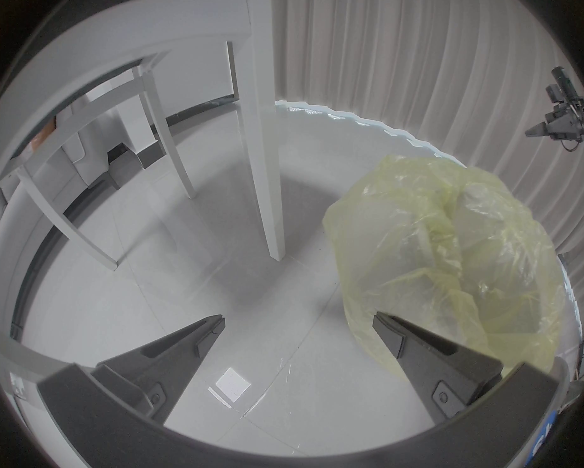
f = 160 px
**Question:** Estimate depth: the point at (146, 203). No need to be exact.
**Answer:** 48 cm.

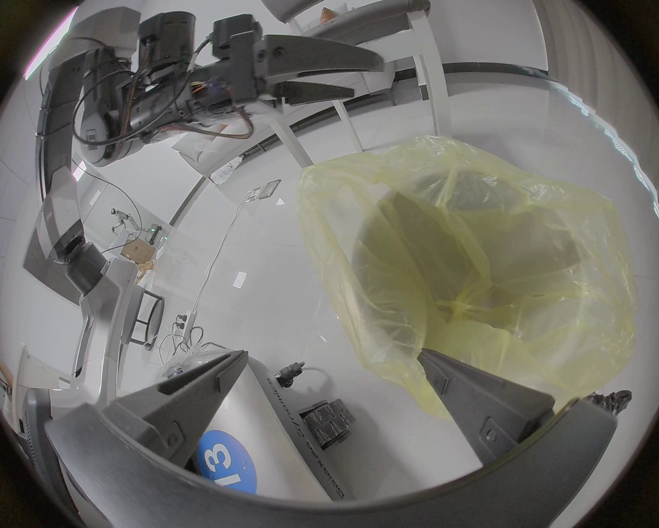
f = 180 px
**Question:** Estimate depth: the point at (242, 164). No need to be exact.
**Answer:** 172 cm.

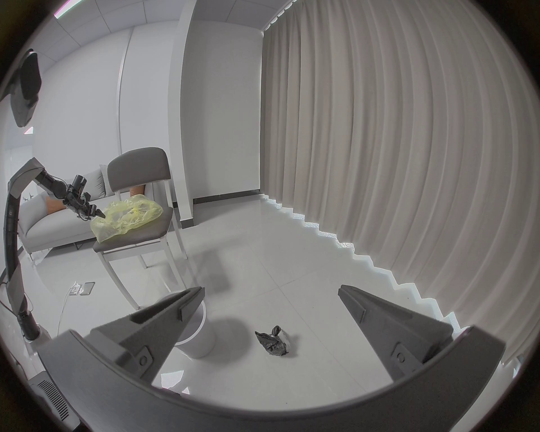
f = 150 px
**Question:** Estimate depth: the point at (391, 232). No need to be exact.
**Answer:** 74 cm.

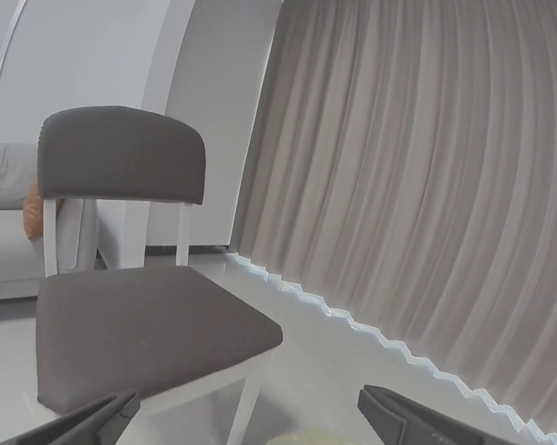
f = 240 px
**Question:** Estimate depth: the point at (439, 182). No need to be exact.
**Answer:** 127 cm.

